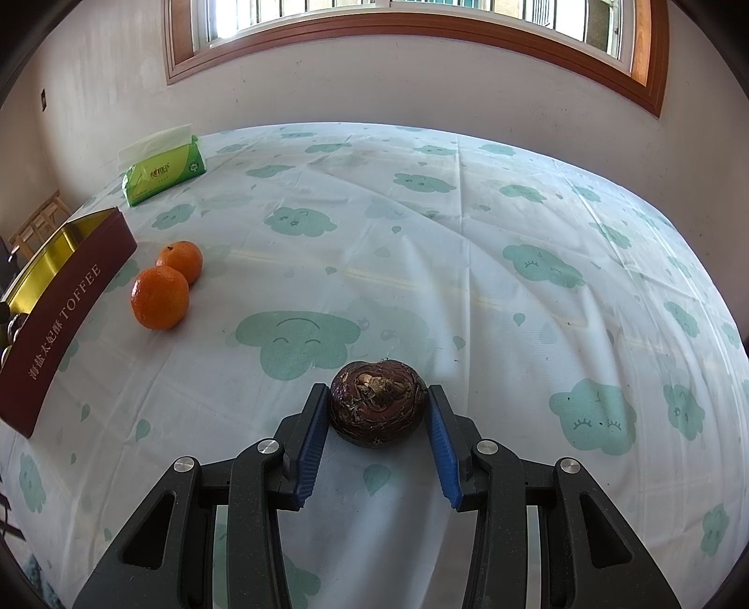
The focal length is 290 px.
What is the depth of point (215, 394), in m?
0.127
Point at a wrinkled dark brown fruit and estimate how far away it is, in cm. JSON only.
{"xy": [378, 400], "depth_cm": 10.3}
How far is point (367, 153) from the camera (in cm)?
33.5
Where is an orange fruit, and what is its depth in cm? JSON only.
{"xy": [159, 297], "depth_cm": 13.2}
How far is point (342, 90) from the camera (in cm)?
57.6
